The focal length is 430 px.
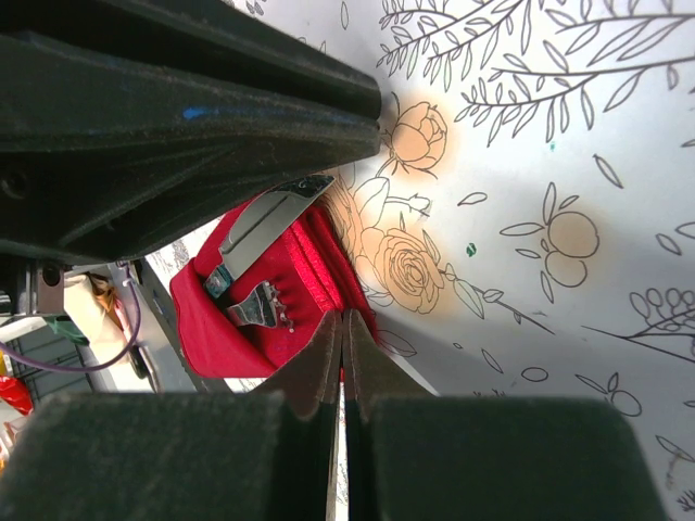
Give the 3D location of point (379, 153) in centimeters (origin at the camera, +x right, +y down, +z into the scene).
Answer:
(0.9, -3.2, 12.0)

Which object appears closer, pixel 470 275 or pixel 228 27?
pixel 228 27

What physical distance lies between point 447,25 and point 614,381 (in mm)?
83

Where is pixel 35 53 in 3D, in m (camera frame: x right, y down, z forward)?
(-0.046, -0.031, 0.062)

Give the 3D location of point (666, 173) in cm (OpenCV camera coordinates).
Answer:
(5.2, -1.5, 6.8)

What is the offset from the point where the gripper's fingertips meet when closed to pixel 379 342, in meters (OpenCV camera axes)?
(0.013, 0.009, 0.004)

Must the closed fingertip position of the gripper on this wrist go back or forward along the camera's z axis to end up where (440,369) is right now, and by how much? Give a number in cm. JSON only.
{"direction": "back", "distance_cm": 1.8}

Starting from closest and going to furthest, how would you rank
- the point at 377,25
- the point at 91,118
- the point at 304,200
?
1. the point at 91,118
2. the point at 377,25
3. the point at 304,200

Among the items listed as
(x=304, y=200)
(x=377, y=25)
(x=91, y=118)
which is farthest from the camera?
(x=304, y=200)

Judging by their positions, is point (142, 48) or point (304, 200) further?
point (304, 200)

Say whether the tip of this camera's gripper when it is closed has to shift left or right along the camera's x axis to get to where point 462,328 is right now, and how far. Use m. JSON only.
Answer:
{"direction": "right", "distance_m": 0.033}

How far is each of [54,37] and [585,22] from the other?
9.5 centimetres

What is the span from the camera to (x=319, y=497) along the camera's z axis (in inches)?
2.51

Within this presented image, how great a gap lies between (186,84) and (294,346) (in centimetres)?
13.1

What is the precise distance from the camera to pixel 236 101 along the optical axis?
0.266ft

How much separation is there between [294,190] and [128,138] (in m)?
0.078

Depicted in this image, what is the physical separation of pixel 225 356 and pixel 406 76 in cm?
18.6

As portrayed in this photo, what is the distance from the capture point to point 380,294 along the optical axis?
143mm

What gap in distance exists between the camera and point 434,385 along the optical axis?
136 millimetres

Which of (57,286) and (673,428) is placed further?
(57,286)

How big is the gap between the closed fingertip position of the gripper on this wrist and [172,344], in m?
0.458

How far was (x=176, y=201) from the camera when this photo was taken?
0.113 meters

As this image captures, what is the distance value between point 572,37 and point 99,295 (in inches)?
40.87

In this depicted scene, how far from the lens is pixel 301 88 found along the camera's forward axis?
0.101m

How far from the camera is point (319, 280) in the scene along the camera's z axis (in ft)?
0.498

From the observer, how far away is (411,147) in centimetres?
11.0

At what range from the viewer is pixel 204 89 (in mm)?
78
